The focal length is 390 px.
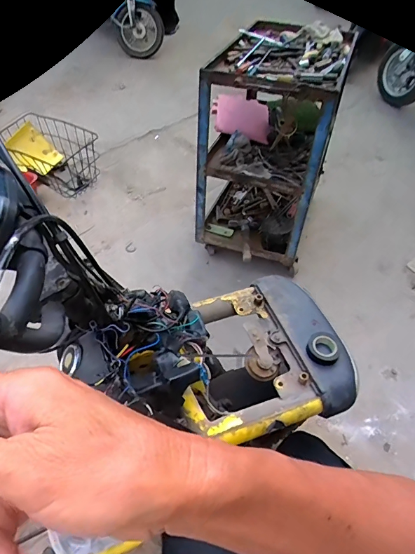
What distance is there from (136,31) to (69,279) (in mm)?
2128

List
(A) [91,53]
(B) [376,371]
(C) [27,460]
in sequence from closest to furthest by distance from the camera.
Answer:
(C) [27,460] → (B) [376,371] → (A) [91,53]

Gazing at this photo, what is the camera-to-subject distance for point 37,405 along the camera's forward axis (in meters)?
0.18

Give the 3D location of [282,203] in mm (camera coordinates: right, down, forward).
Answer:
(292, -286, 1531)

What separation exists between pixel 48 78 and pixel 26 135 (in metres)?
0.49

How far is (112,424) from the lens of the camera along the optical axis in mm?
187

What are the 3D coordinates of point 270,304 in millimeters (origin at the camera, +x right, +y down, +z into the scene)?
(114, 50, 710)

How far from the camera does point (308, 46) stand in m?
1.14

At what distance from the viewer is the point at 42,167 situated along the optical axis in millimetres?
1580

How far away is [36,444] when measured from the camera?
0.552 ft

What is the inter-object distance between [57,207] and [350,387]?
1.45 metres

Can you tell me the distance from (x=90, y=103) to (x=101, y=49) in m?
0.29

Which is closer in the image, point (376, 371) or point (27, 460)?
point (27, 460)

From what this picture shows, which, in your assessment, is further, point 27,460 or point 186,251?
point 186,251

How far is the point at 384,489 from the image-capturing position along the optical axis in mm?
258

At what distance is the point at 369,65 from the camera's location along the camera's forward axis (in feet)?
6.42

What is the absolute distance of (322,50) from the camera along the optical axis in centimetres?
111.0

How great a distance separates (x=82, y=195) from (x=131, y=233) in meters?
0.30

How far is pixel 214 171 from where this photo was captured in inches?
47.40

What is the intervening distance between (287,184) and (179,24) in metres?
1.80

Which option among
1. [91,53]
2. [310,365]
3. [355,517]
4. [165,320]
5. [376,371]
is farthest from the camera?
[91,53]

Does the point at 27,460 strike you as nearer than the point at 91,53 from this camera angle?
Yes

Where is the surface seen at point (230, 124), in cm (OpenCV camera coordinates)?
(7.8, -50.9, 130.8)
